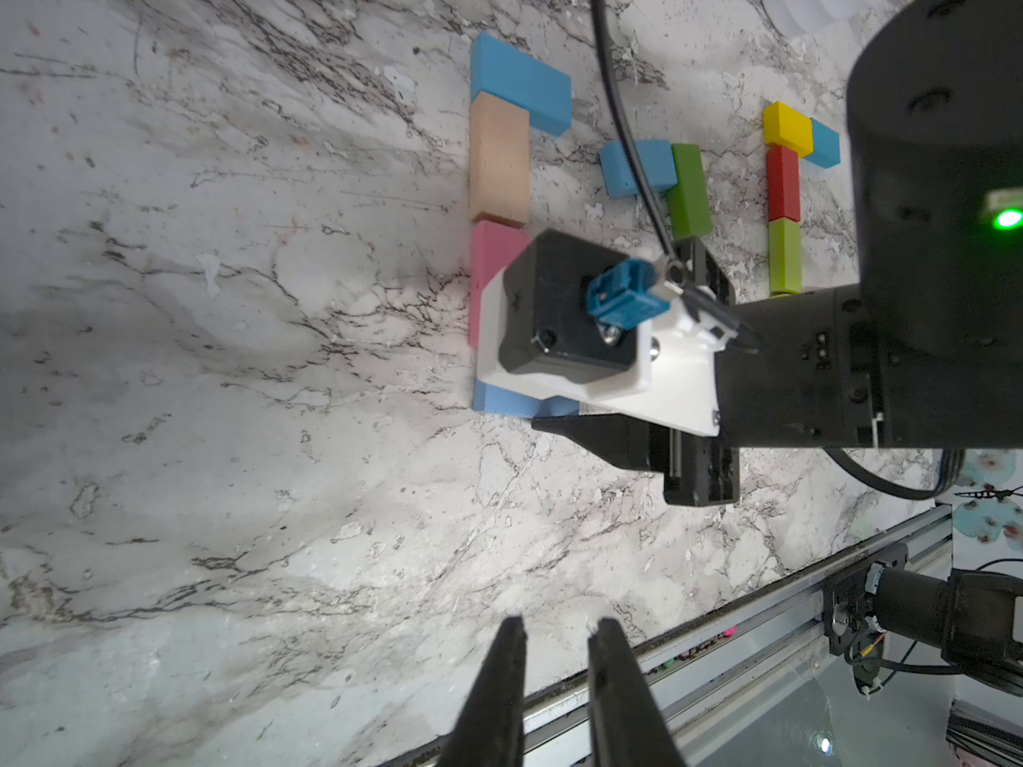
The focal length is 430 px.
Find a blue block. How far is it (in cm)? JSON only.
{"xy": [509, 73], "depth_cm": 23.0}
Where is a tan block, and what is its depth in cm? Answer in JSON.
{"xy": [496, 118], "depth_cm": 22.6}
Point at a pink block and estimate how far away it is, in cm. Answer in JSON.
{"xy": [500, 243], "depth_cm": 22.4}
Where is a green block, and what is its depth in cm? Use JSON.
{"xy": [688, 195], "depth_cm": 30.7}
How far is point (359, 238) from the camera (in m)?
0.201
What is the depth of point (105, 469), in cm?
15.3
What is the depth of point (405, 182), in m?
0.212
